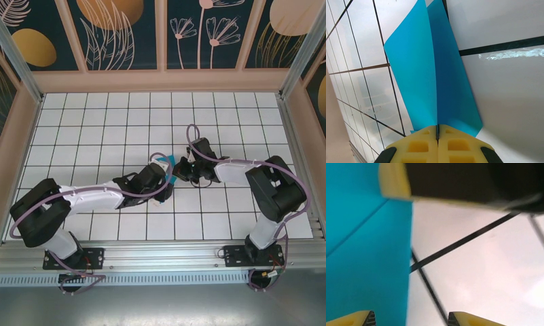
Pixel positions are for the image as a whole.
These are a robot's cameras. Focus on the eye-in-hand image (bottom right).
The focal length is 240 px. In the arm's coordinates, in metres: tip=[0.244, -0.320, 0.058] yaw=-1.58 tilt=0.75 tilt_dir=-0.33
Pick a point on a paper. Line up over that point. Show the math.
Paper: pixel (326, 211)
Going straight down, the gripper lands at: (387, 312)
Offset right in the picture ~ -0.041 m
Offset up in the picture ~ 0.060 m
Picture right, in the arm's axes = (cos(yaw), sin(yaw)) = (cos(-1.58), sin(-1.58)) = (-0.009, -1.000)
Picture up, in the arm's axes = (-sin(yaw), cos(yaw)) = (1.000, -0.009)
Move = offset right * picture right + offset up * picture up = -0.041 * (-0.009, -1.000) + 0.060 * (1.000, -0.009) = (0.060, 0.040) m
Goal = tip + move = (0.244, -0.320) + (0.060, 0.040) = (0.304, -0.280) m
Length of the move = sqrt(0.060**2 + 0.040**2) = 0.072 m
Lined up already (within 0.02 m)? 0.072 >= 0.02, so no
